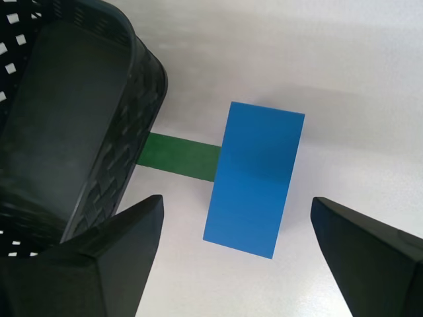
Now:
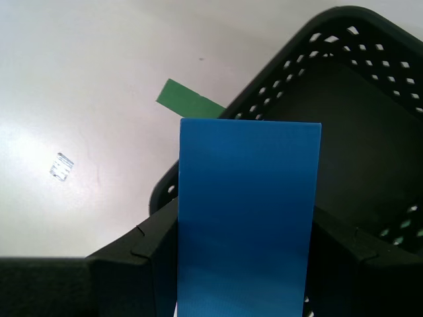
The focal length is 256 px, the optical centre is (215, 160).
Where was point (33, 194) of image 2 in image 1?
out of view
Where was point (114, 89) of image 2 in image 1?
out of view
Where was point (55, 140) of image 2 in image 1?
out of view
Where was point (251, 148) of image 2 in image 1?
moved
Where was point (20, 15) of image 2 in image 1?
out of view
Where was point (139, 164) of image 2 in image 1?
out of view
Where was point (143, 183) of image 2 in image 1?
out of view
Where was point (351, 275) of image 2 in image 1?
on the gripper
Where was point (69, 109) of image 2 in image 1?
out of view
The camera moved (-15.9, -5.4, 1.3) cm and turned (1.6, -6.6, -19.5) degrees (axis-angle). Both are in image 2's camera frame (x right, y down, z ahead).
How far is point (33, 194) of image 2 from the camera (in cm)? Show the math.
Match in image 1: out of view, so can't triangulate
Depth ≈ 28.3 cm
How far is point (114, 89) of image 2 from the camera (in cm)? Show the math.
Match in image 1: out of view, so can't triangulate
Depth ≈ 26.0 cm
